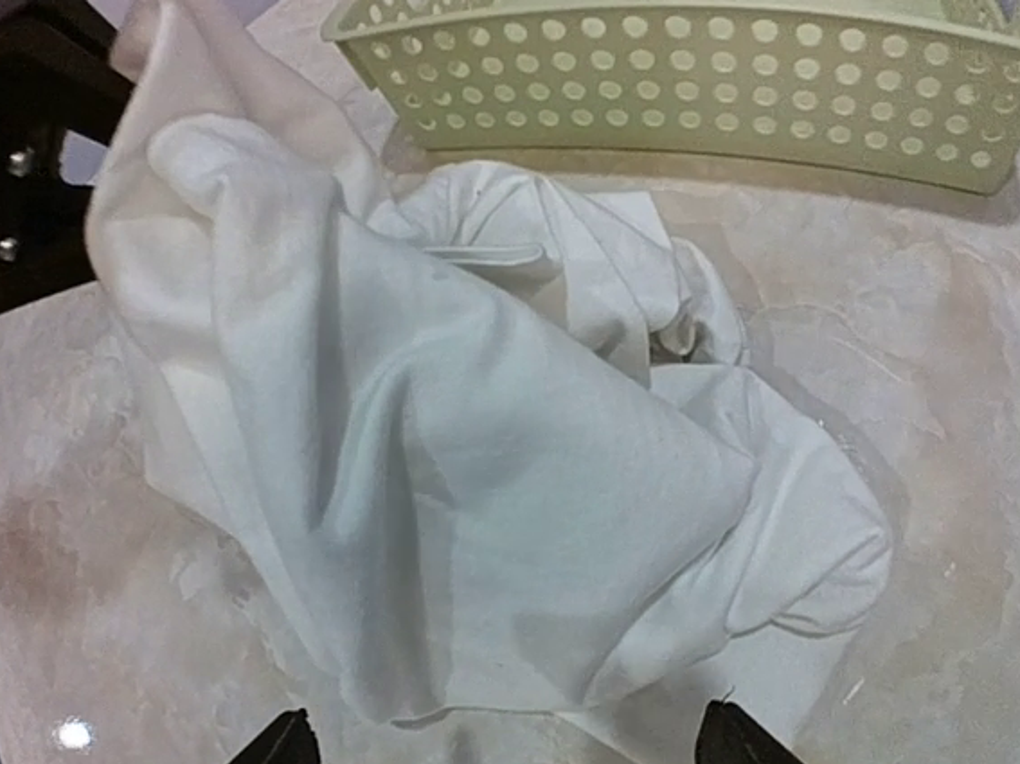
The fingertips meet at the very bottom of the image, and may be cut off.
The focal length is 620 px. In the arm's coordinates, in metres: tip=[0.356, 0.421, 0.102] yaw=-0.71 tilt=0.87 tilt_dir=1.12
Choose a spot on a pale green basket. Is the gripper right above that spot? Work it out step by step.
Pale green basket: at (927, 90)
Going straight down, the gripper lands at: (583, 715)
Offset right in the image ≈ 0.144 m
Offset up in the image ≈ 0.173 m
Image right, in the arm's axes = (cos(yaw), sin(yaw)) = (cos(-0.71), sin(-0.71)) = (0.758, -0.652)
Image up, in the arm's axes = (-sin(yaw), cos(yaw)) = (0.652, 0.758)
Move = offset right × image right + offset up × image up = 0.144 × (0.758, -0.652) + 0.173 × (0.652, 0.758) = (0.222, 0.037) m
Target = tip + move = (0.356, 0.421) + (0.222, 0.037) = (0.578, 0.458) m
Length of the move = √(0.222² + 0.037²) = 0.225 m
Lined up (within 0.02 m)? 0.225 ≥ 0.02, so no
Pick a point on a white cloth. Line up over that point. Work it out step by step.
White cloth: at (495, 513)
Going straight down, the gripper lands at: (583, 715)
Offset right in the image ≈ -0.007 m
Offset up in the image ≈ 0.047 m
Image right, in the arm's axes = (cos(yaw), sin(yaw)) = (cos(-0.71), sin(-0.71)) = (0.758, -0.652)
Image up, in the arm's axes = (-sin(yaw), cos(yaw)) = (0.652, 0.758)
Move = offset right × image right + offset up × image up = -0.007 × (0.758, -0.652) + 0.047 × (0.652, 0.758) = (0.025, 0.040) m
Target = tip + move = (0.356, 0.421) + (0.025, 0.040) = (0.381, 0.461) m
Length of the move = √(0.025² + 0.040²) = 0.047 m
Lined up to begin with (within 0.02 m)? 0.047 ≥ 0.02, so no
